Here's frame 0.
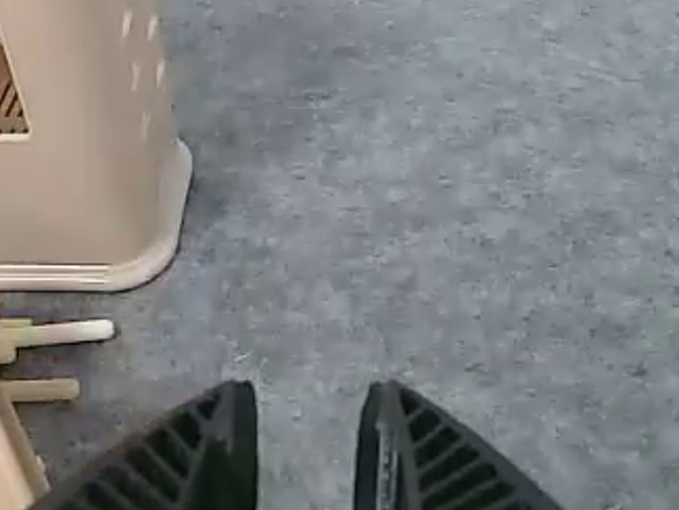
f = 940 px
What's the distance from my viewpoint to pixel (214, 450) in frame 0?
Roughly 11.6 cm.

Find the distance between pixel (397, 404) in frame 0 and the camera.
It's about 12.4 cm away.

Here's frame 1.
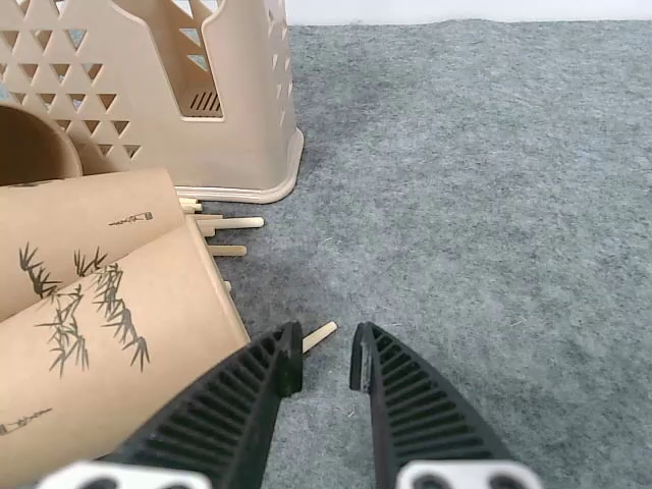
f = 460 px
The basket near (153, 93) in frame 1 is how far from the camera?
That's 21.9 cm.

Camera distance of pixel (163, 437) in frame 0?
It's roughly 11.6 cm from the lens.

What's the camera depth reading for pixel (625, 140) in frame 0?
I'd estimate 32.5 cm.

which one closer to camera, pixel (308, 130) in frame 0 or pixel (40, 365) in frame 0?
pixel (40, 365) in frame 0

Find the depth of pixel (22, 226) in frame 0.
I'd say 26.8 cm.

